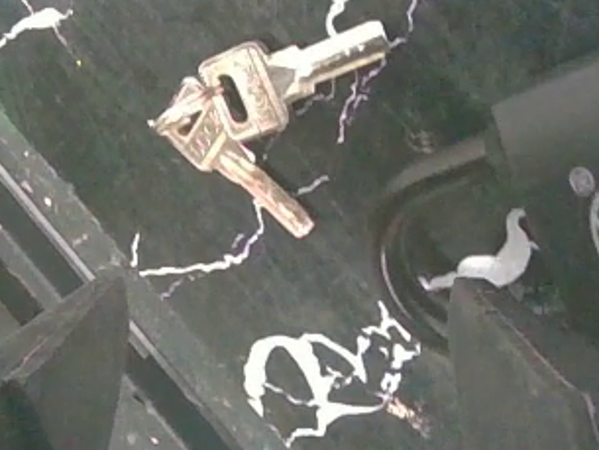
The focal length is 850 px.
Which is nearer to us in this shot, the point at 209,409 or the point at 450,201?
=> The point at 450,201.
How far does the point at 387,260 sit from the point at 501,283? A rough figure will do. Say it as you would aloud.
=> Two centimetres.
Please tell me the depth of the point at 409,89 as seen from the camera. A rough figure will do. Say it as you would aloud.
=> Sixteen centimetres.
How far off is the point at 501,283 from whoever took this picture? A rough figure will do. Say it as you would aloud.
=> Sixteen centimetres.
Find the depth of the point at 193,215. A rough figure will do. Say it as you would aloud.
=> Twenty centimetres.
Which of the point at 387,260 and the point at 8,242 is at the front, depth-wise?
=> The point at 387,260.
